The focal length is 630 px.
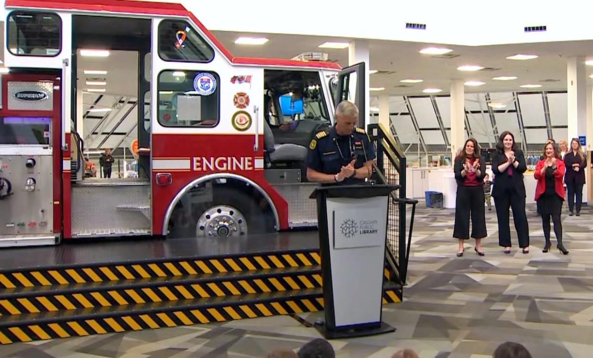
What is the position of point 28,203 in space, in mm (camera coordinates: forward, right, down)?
(6074, -2583, 237)

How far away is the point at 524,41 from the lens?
1396 cm

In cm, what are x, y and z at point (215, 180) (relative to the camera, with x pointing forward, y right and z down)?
(659, -85, 2)

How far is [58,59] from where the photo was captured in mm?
6145

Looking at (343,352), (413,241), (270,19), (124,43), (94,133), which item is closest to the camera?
(343,352)

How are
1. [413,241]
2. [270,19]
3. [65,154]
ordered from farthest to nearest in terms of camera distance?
[270,19] → [413,241] → [65,154]

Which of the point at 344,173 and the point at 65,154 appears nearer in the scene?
the point at 344,173

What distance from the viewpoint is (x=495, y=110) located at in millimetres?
29062

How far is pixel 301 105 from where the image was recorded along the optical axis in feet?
25.2

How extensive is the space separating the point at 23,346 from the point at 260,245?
222cm

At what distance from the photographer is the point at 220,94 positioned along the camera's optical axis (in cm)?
666

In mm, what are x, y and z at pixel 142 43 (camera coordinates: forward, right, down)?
(7379, -1806, -1587)

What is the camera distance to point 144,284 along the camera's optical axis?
5234mm

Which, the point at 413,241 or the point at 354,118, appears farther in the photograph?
the point at 413,241

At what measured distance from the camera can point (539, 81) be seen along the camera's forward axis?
22516mm

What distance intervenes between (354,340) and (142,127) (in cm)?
390

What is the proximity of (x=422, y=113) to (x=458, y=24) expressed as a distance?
16.3 m

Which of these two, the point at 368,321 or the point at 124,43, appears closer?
the point at 368,321

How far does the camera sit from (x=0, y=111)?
19.7 ft

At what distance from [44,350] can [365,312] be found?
2458 mm

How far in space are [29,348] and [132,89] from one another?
17.8 m

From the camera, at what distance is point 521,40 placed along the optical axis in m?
14.0

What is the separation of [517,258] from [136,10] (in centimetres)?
577
